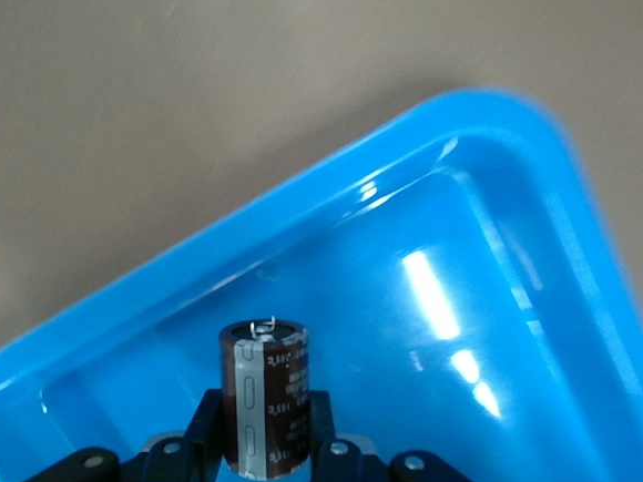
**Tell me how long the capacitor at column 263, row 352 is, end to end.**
Roughly 5.1 cm.

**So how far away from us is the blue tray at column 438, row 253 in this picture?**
Roughly 17.3 cm.

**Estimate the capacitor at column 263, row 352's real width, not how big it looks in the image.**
Roughly 2.8 cm.

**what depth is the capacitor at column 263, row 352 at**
Roughly 13.1 cm.

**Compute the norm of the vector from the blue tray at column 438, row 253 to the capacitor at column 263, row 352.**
Roughly 8.6 cm.

